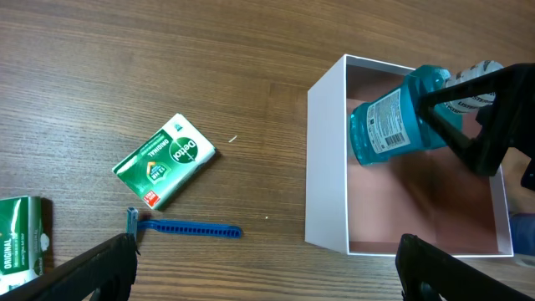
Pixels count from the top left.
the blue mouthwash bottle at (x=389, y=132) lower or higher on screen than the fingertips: Higher.
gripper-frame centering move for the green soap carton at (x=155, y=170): Left: 11 centimetres, down: 6 centimetres.
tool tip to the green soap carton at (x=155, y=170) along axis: 16 centimetres.
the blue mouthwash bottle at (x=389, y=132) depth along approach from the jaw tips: 19 centimetres.
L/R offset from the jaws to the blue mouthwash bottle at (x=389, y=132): Right: 13 centimetres.
